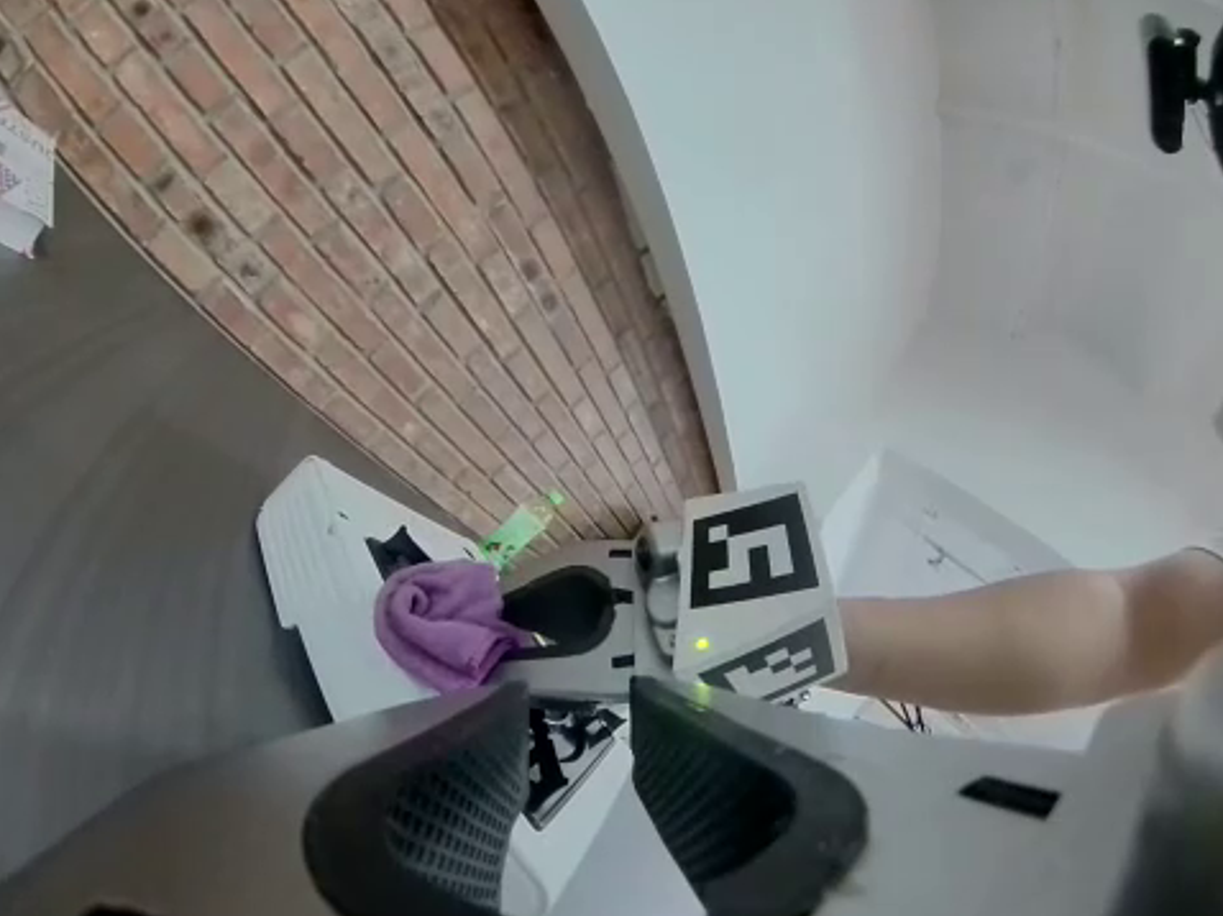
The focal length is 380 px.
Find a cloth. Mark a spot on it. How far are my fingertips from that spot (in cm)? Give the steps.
Where the fingertips would meet: at (604, 673), depth ≈ 11.0 cm
Cloth: at (438, 615), depth ≈ 18.7 cm
Forward = object depth − fingertip depth = 18.7 − 11.0 = 7.7 cm
Right of the fingertips ≈ -7.9 cm
Down from the fingertips ≈ 0.8 cm
Straight-line distance = √(forward² + right² + down²) = √(7.7² + (-7.9)² + 0.8²) = 11.1 cm
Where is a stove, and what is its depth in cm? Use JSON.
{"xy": [321, 574], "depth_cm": 22.2}
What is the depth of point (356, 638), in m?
0.197
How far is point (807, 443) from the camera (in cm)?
134.6
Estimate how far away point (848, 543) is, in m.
3.441
